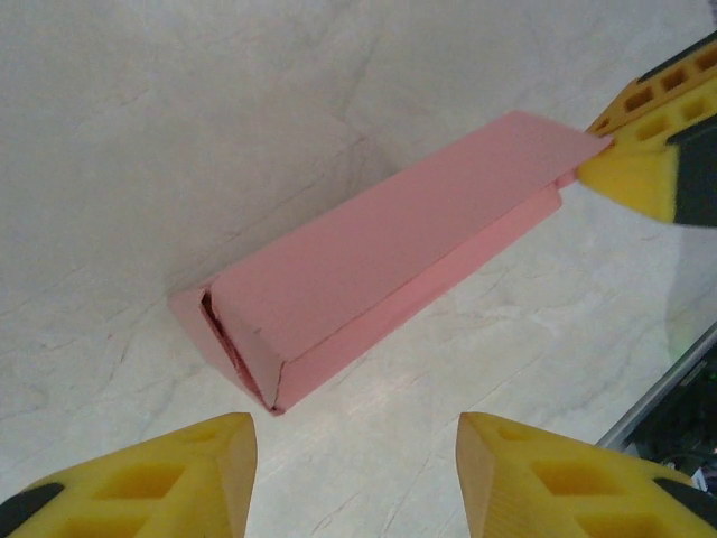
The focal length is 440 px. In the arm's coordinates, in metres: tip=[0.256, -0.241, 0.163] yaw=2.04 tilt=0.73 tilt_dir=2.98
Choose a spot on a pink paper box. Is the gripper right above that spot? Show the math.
Pink paper box: pixel (282, 319)
Going straight down, the gripper lands at: (220, 371)
Error right in the image ≈ -0.009 m (measured parallel to the ground, though from here the point appears right of the landing spot)
Error up in the image ≈ 0.025 m
Image right, in the arm's axes = (cos(yaw), sin(yaw)) = (cos(2.04), sin(2.04)) = (-0.452, 0.892)
Image up, in the arm's axes = (-sin(yaw), cos(yaw)) = (-0.892, -0.452)
Move = error right * image right + error up * image up = -0.009 * (-0.452, 0.892) + 0.025 * (-0.892, -0.452) = (-0.018, -0.019) m
Goal = tip + move = (0.256, -0.241) + (-0.018, -0.019) = (0.238, -0.260) m
Length of the move = sqrt((-0.018)^2 + (-0.019)^2) = 0.026 m
Lined up (within 0.02 m)? 0.026 >= 0.02, so no
